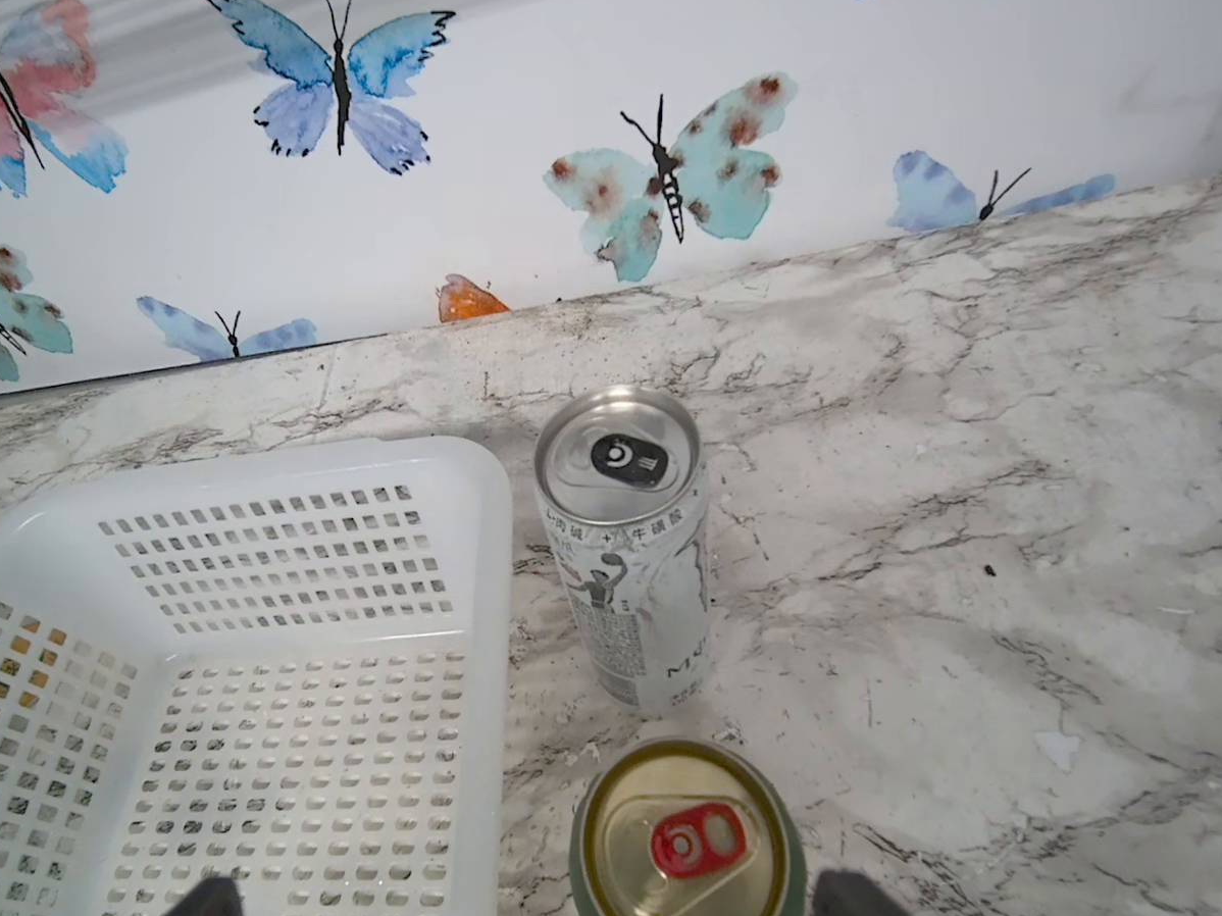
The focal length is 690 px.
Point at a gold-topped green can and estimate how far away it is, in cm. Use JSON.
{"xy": [688, 863], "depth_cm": 18.0}
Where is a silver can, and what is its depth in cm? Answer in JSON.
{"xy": [620, 476], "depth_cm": 21.4}
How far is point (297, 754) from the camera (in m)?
0.34
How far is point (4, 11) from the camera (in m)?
0.40
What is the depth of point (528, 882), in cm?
29.1
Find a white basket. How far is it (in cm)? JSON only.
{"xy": [205, 684], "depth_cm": 37.5}
